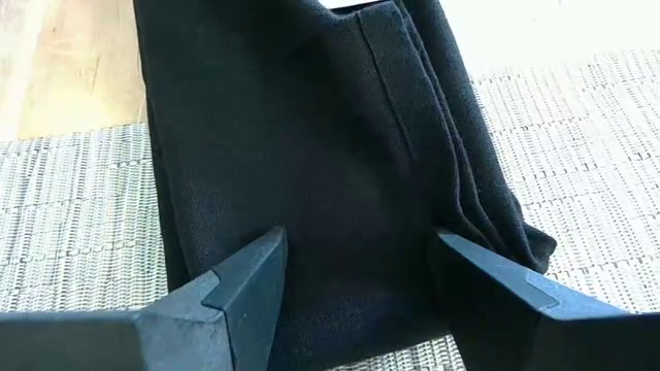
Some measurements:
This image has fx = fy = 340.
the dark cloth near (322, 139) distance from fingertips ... 1.5 in.
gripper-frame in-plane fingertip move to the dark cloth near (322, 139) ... 0.5 in to the left, 1.1 in up.
